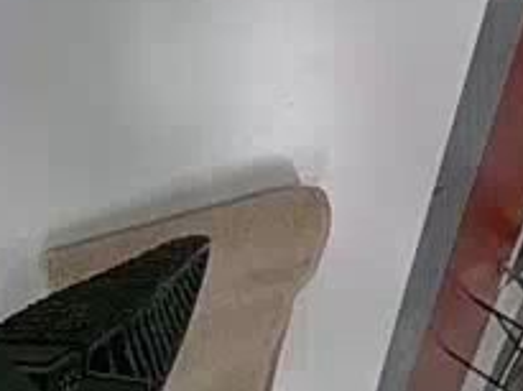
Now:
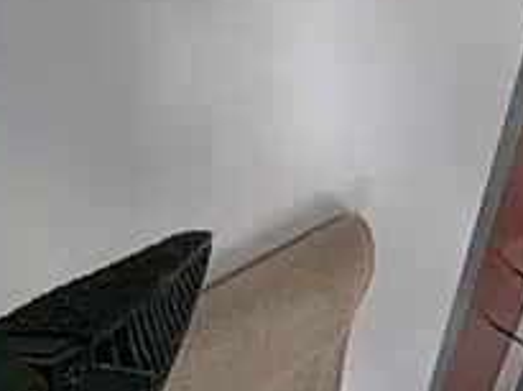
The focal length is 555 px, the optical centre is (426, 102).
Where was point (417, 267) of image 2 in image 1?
[352, 299]
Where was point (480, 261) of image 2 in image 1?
[438, 289]
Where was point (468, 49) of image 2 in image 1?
[402, 90]
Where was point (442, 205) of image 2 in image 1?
[378, 239]
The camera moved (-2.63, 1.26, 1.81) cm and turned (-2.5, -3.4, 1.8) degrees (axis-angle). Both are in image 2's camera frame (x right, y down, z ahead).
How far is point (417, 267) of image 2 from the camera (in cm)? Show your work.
Same point in image 1: (352, 299)
Lens distortion: small
Without the rotation = (352, 299) rotated by (2.5, 3.4, -1.8) degrees = (392, 273)
Disparity in x = 392 − 417 = -25 px
Pixels from centre = 392 − 426 = -34 px
Depth = (focal length × move right − pixels from centre × move ahead) / disparity = (555 × (-2.63) − (-34) × 1.81) / (-25) = (-1459.65 − (-61.54)) / (-25) = -1398.11 / (-25) = 55.9 cm
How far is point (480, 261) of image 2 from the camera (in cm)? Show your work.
Same point in image 1: (438, 289)
Lens distortion: small
Without the rotation = (438, 289) rotated by (2.5, 3.4, -1.8) degrees = (476, 262)
Disparity in x = 476 − 480 = -4 px, too small to triangulate
Depth ≈ 305.5 cm
